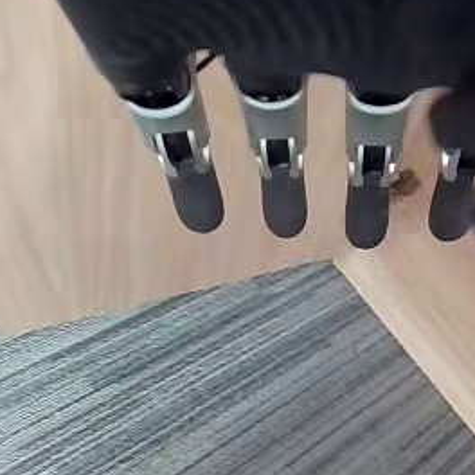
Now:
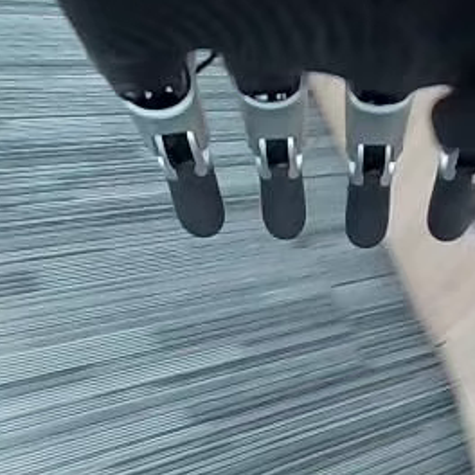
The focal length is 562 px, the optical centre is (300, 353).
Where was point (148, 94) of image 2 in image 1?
on the gripper
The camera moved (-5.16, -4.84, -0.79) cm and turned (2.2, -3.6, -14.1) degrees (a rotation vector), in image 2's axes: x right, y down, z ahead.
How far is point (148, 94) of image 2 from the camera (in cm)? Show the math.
In image 1: it moves with the camera, so can't triangulate
Estimated depth ≈ 11.8 cm
